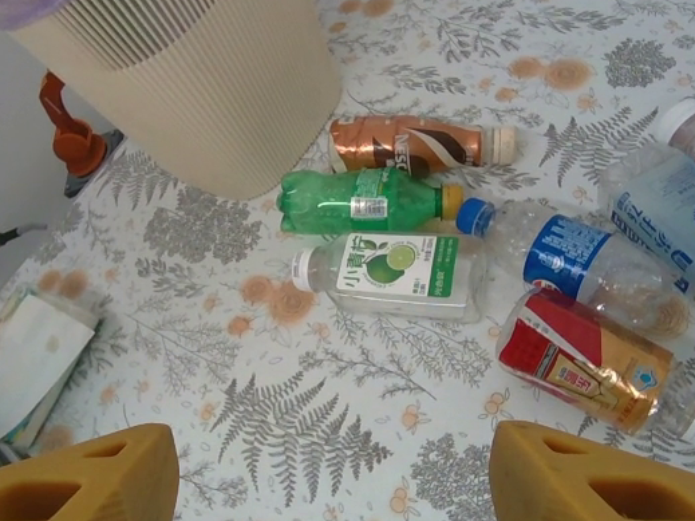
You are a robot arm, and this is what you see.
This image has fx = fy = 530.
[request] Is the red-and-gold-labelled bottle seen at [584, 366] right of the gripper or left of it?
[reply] Right
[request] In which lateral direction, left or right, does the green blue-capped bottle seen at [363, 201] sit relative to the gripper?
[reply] Right
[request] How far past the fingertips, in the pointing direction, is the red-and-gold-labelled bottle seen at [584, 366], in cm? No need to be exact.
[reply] 19 cm
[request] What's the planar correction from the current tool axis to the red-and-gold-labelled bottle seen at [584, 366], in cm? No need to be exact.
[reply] 15 cm to the right, 13 cm down
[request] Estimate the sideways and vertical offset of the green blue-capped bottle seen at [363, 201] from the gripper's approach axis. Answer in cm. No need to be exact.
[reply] 3 cm to the right, 8 cm down
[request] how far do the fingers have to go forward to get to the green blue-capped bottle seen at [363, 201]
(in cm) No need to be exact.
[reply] 35 cm
